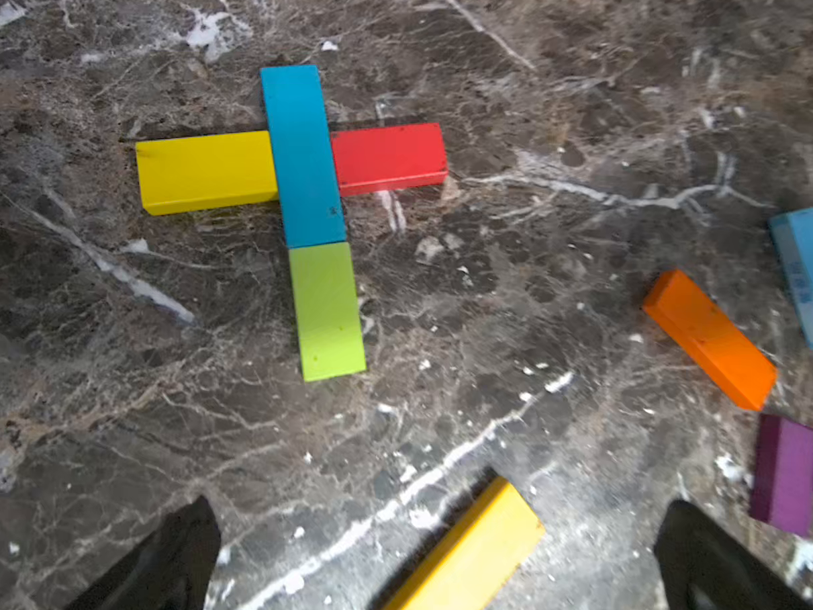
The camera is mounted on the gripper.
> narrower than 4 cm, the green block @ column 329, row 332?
Yes.
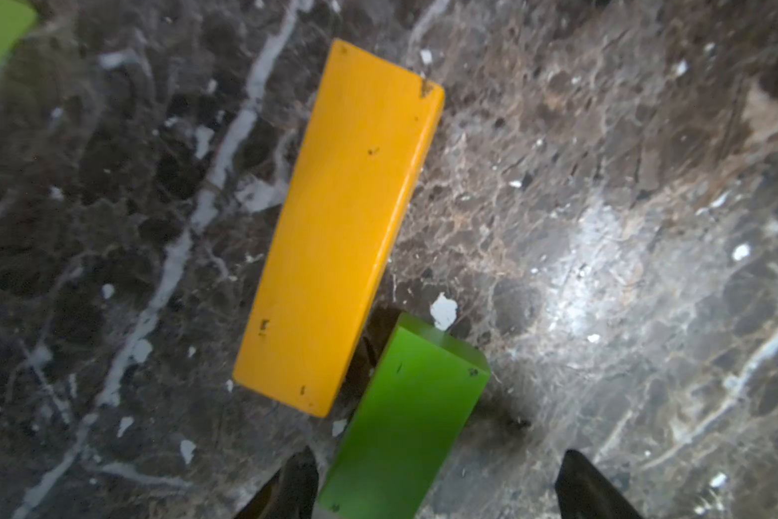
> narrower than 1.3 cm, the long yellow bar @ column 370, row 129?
No.
